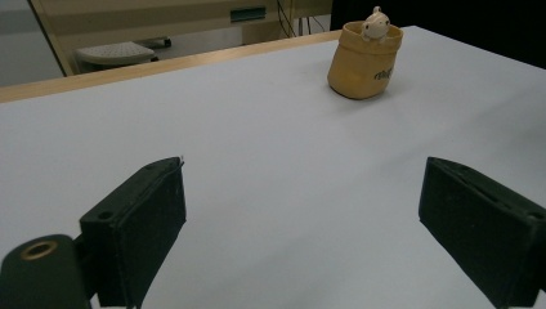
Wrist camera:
The distance between the lens and the spot at pixel (341, 149) is 28.3 cm.
Looking at the spot at pixel (277, 54) and the spot at pixel (142, 183), what sits nearer the lens is the spot at pixel (142, 183).
In terms of distance to the camera, between the spot at pixel (202, 75) and the spot at pixel (57, 229) the larger belongs to the spot at pixel (202, 75).
Given the spot at pixel (520, 184) and the spot at pixel (303, 225), the farther one from the lens is the spot at pixel (520, 184).
